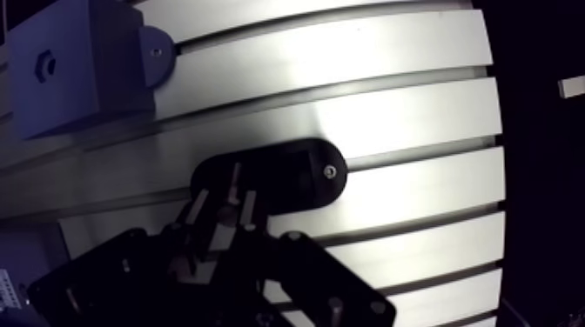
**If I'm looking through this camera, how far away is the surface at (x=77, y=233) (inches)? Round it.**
10 in

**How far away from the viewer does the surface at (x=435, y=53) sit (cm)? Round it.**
20 cm

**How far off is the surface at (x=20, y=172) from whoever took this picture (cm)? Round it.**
24 cm

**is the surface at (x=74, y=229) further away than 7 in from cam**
Yes

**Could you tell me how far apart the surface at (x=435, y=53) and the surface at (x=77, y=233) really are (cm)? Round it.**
31 cm

